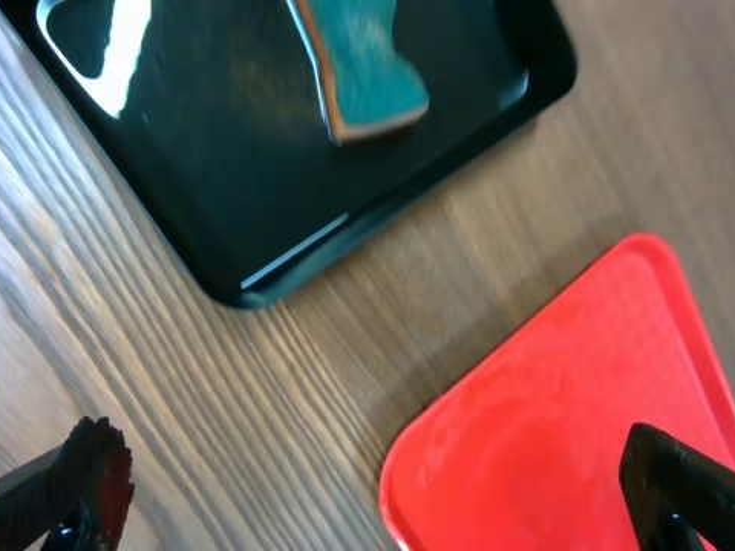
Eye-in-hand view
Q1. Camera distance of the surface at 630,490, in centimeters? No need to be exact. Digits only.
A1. 9

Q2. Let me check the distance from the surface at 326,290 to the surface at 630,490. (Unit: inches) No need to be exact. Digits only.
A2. 9

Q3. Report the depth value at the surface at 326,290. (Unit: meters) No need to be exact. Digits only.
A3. 0.29

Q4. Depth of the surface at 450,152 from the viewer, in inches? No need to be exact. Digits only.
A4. 12

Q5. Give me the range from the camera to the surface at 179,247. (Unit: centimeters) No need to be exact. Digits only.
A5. 26

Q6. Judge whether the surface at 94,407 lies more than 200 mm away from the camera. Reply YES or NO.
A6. YES

